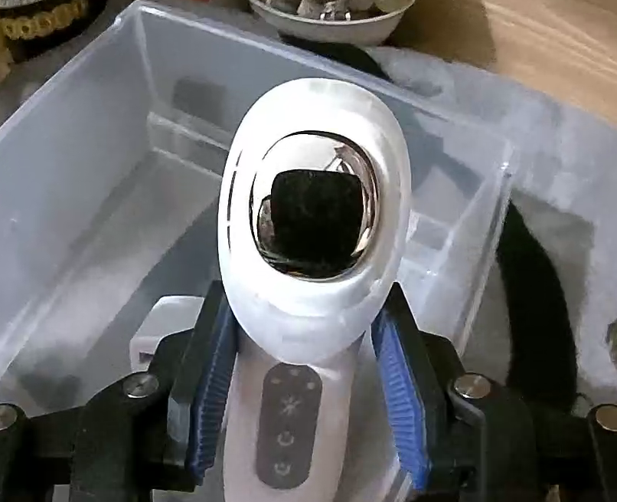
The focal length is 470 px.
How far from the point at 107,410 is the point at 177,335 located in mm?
31

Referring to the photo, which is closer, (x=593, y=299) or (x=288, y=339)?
(x=288, y=339)

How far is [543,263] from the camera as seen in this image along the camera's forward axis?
0.21 meters

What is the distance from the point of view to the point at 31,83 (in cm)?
22.8

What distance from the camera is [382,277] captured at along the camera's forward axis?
0.10 meters

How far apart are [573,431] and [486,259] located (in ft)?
0.21

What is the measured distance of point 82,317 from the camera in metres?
0.18

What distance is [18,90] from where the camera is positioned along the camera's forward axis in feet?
0.74

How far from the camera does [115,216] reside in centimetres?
20.6

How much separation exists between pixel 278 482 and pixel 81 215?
0.469 ft

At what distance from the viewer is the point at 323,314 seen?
4.08 inches

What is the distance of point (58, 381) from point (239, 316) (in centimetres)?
11.3

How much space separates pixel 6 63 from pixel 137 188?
186 mm

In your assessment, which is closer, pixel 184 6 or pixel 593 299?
pixel 593 299

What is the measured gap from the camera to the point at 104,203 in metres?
0.21

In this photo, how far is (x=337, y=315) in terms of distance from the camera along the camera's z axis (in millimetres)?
105

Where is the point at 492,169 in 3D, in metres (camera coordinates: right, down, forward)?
(0.063, -0.026, 0.152)

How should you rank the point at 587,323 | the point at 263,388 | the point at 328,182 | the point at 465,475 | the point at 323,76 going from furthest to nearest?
the point at 587,323
the point at 323,76
the point at 263,388
the point at 328,182
the point at 465,475

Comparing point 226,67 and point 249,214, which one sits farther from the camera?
point 226,67

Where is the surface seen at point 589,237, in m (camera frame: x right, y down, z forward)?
(0.146, -0.003, 0.215)

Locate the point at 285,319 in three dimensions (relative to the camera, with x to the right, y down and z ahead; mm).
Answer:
(-5, 15, 104)

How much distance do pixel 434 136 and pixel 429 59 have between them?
0.411ft

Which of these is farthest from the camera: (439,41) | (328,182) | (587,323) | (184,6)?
(439,41)
